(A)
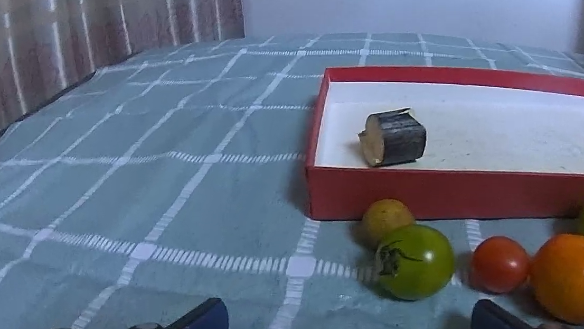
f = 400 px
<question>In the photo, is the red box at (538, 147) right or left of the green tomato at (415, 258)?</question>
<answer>right</answer>
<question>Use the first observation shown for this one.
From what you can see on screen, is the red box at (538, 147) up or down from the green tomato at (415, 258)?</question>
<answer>up</answer>
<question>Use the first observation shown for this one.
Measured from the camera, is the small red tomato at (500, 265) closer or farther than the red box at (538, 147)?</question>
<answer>closer</answer>
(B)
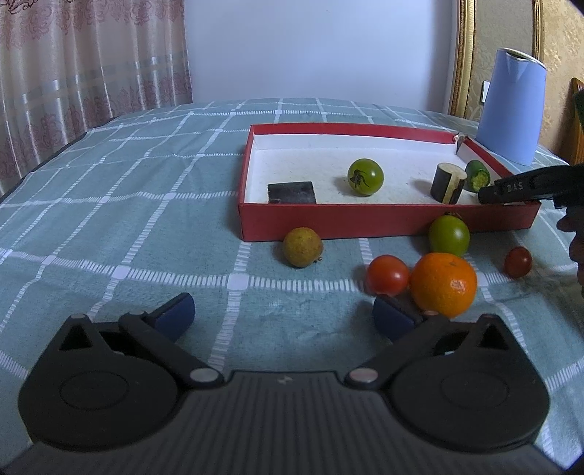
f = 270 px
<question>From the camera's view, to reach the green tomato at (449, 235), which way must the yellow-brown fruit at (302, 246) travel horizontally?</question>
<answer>right</answer>
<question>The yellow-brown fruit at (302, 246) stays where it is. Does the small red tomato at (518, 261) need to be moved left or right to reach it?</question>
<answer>left</answer>
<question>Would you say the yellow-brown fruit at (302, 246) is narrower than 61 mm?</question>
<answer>Yes.</answer>
